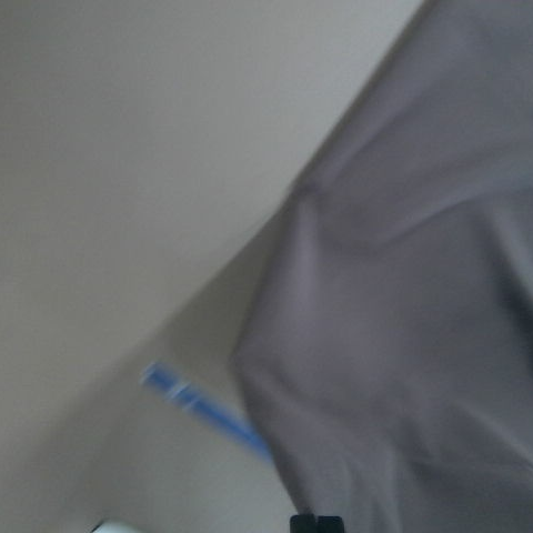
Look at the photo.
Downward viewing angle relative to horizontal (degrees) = 73°
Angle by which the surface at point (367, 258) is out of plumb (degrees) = 85°
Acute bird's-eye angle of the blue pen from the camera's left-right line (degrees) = 38°
